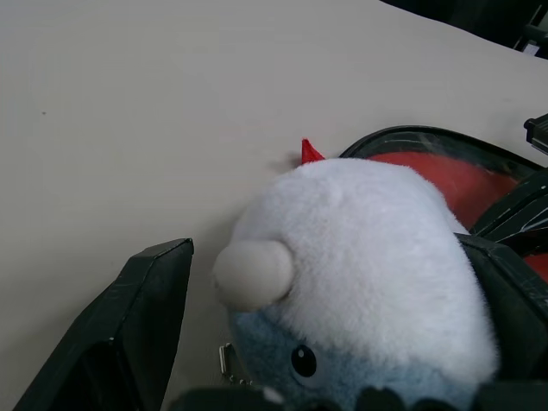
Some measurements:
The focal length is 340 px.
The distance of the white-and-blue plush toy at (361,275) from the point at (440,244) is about 0.023 meters.
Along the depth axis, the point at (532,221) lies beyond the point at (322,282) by 0.058 meters.
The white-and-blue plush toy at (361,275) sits 0.066 meters from the camera.
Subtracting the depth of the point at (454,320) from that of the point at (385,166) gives 0.026 meters.
